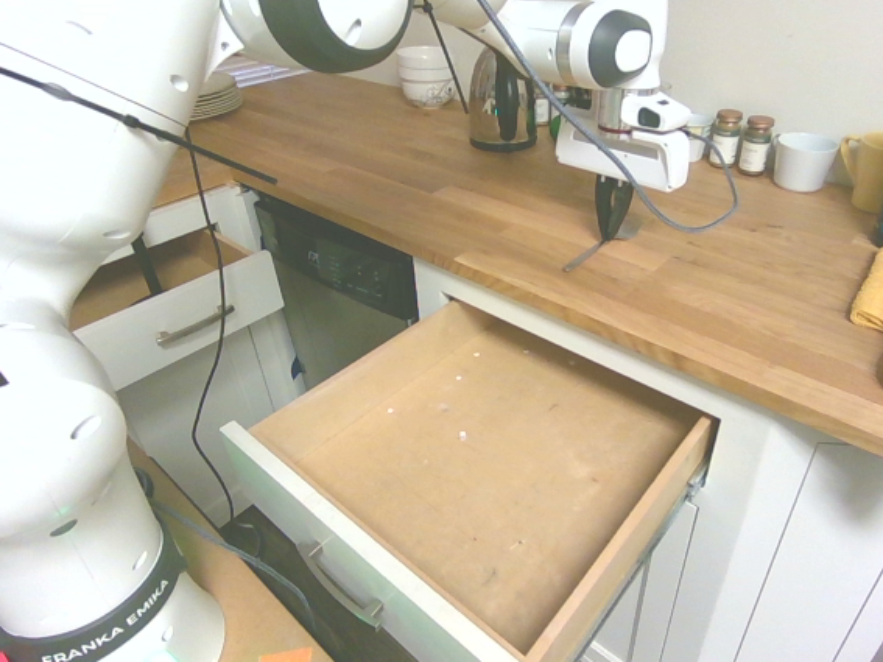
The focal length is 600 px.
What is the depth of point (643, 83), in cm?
75.6
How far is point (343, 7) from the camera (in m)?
0.36
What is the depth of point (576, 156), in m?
0.87
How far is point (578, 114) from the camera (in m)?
0.85
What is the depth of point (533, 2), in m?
0.72
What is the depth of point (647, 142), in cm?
78.0
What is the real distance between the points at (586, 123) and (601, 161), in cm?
5.6
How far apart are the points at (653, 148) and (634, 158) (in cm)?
3.0
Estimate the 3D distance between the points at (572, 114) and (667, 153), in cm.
16.2
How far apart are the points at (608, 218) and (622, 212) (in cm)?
2.5
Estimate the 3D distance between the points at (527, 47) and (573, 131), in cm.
17.2
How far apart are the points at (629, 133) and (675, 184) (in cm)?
9.1
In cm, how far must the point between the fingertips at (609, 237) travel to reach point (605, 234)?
1.3
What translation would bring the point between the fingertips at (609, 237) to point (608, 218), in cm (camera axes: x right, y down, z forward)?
-0.5, -2.6, -1.7
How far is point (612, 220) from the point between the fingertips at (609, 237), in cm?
3.5
